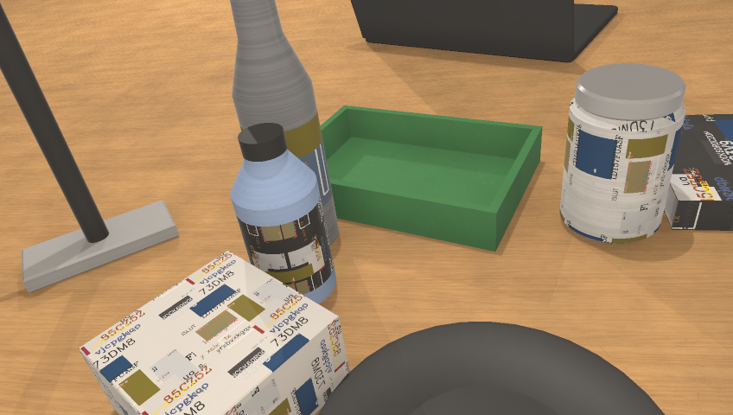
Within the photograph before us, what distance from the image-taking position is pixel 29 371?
1.287ft

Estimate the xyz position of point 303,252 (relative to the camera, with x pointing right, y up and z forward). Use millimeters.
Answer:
(-44, -32, 385)

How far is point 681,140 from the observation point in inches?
19.39

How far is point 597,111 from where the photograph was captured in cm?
37.9

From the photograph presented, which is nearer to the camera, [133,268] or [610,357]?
[610,357]

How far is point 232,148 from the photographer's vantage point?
647 millimetres

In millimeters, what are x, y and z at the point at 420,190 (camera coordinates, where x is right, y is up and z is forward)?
(51, 16, 520)

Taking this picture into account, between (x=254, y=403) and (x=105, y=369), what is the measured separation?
89 mm

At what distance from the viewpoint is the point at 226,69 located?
0.883 meters

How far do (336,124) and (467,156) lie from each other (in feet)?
0.473

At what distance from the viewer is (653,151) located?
14.88 inches

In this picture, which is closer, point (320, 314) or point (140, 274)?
point (320, 314)

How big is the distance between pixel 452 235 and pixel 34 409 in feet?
1.052

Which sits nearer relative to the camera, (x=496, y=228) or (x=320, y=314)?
(x=320, y=314)

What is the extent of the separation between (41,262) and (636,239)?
1.599 ft

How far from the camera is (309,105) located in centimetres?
40.5

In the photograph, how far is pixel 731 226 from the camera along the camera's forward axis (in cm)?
42.5
